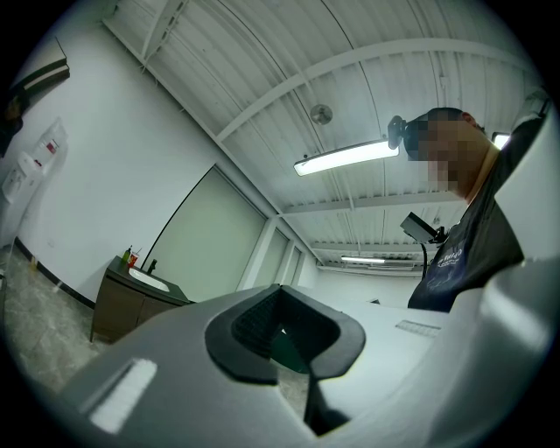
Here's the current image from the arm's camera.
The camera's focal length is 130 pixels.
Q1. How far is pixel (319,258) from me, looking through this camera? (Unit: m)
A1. 4.48 metres.

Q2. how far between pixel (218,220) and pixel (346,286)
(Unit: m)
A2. 4.51 metres.

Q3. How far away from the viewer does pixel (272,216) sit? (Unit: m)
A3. 2.86 metres.

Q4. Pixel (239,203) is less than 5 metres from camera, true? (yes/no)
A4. Yes.

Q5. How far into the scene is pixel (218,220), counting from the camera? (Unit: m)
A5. 2.00 metres.

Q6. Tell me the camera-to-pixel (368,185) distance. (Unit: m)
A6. 1.72 metres.

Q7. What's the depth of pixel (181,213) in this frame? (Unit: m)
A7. 1.55 metres.

